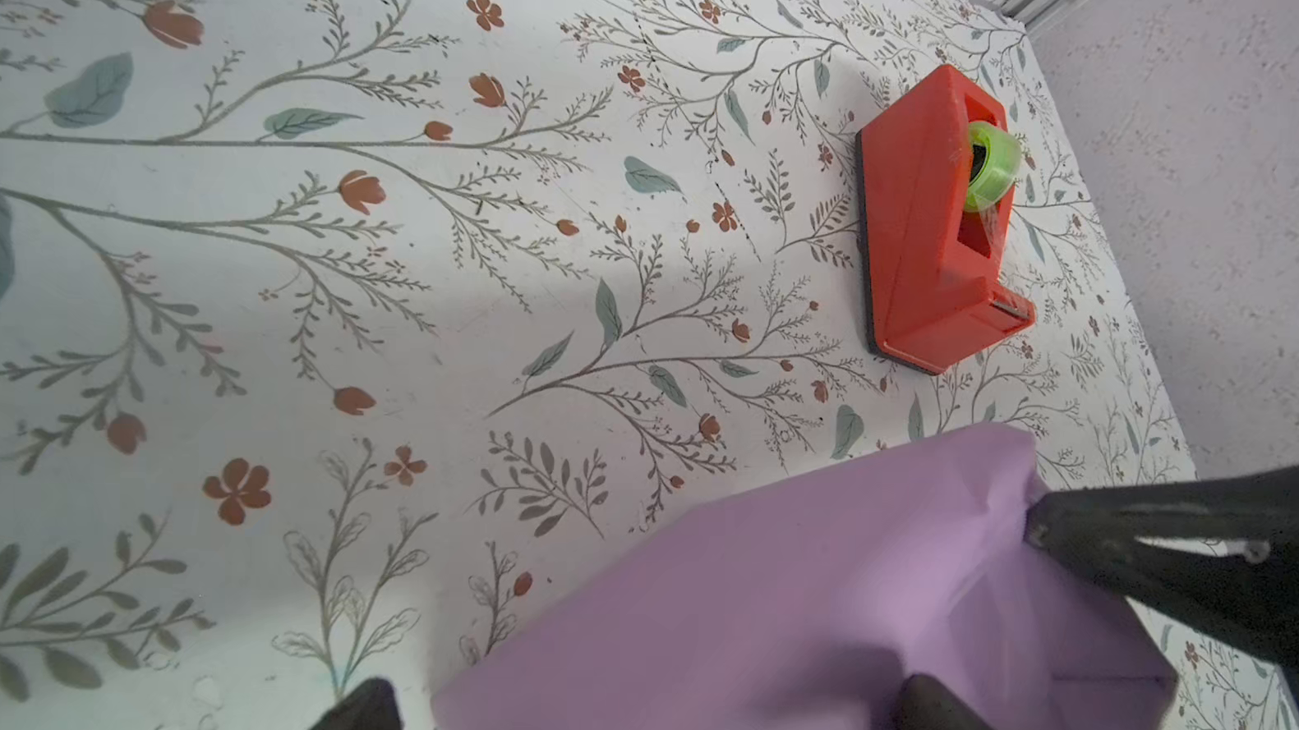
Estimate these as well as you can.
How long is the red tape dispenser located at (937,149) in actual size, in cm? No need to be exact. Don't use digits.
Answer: sixteen centimetres
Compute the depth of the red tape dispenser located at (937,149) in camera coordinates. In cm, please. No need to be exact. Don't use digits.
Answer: thirty-one centimetres
